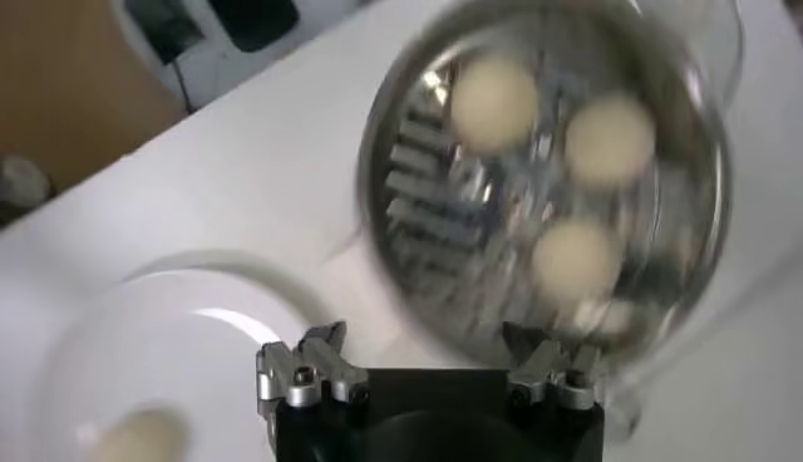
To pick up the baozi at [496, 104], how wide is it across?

roughly 7.7 centimetres

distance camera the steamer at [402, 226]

roughly 35.0 centimetres

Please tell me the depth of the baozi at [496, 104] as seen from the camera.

roughly 34.7 centimetres

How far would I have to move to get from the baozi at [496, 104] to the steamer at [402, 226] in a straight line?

roughly 12.8 centimetres

